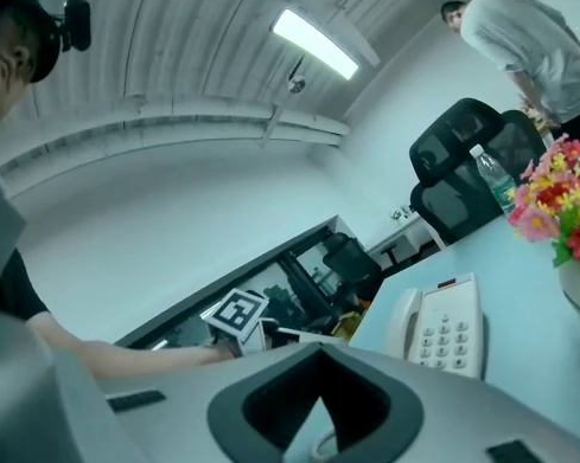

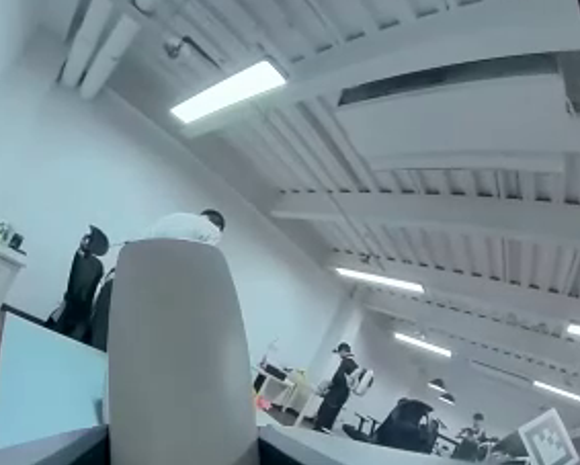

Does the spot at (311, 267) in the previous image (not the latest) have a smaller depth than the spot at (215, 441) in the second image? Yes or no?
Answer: no
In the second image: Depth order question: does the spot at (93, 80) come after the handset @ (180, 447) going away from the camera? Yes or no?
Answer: yes
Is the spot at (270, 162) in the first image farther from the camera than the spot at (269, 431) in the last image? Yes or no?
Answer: yes
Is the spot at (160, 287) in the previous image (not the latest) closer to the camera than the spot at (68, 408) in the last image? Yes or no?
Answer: no
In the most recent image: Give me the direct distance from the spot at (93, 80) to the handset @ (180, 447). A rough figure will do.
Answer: 304 centimeters
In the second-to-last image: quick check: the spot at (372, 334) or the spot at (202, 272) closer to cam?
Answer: the spot at (372, 334)
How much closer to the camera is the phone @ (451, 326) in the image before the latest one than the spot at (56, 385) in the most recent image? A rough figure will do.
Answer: 28 centimeters
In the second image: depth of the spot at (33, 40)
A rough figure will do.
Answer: 196 centimeters
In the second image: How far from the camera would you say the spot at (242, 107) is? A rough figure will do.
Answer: 254 centimeters
